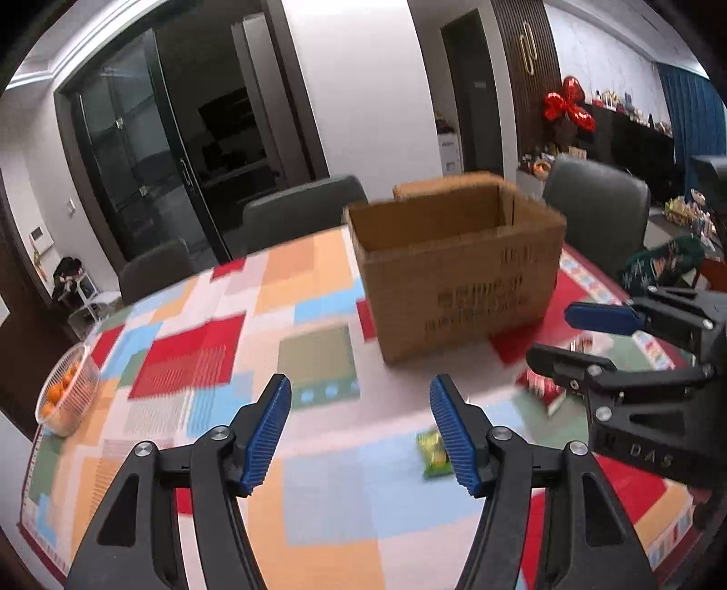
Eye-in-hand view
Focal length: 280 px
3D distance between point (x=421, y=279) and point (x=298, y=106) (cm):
128
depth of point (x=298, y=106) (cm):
105
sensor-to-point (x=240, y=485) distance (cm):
6
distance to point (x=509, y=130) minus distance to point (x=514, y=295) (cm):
165
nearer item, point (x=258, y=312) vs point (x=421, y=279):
point (x=421, y=279)
